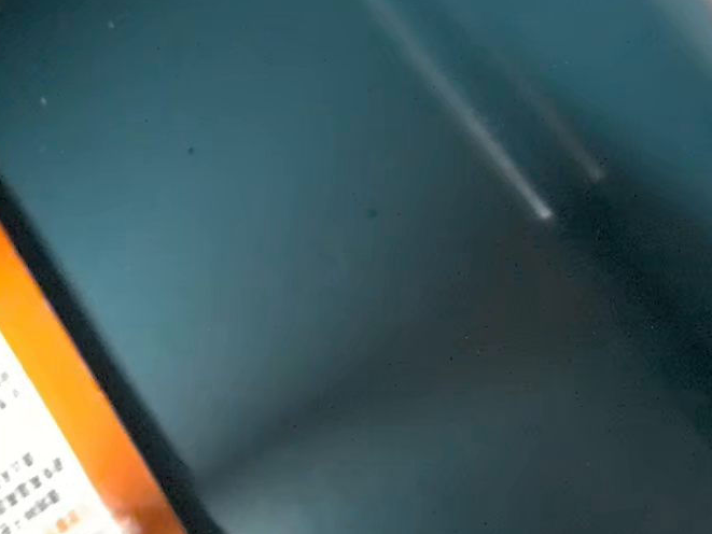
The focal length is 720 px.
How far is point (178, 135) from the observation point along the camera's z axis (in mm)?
103

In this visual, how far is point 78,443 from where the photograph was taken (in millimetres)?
110

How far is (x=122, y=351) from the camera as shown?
0.110 m

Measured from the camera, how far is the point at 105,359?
11.0cm

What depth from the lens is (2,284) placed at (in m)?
0.109
